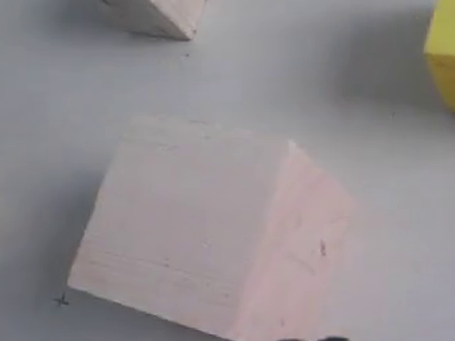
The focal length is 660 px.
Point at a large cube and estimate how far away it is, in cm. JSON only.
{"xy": [216, 231], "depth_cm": 25.6}
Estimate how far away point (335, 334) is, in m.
0.307
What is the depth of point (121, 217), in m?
0.274
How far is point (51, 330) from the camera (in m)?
0.369
